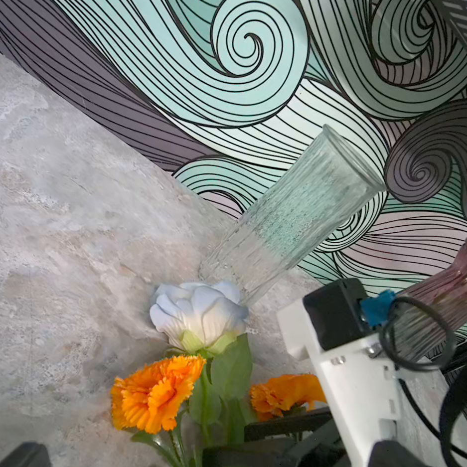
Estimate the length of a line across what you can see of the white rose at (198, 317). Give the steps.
Physical size ≈ 8.2 cm
Endpoints: (150, 318), (246, 317)
Size in pixels = √((246 - 150)² + (318 - 317)²) = 96 px
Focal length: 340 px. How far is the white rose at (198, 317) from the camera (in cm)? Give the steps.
Depth = focal length × physical size / size in pixels = 340 × 8.2 / 96 = 29.0 cm
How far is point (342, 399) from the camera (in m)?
0.169
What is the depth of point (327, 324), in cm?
18.7
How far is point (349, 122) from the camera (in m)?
0.496
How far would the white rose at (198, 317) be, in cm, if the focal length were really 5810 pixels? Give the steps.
Depth = focal length × physical size / size in pixels = 5810 × 8.2 / 96 = 496.3 cm
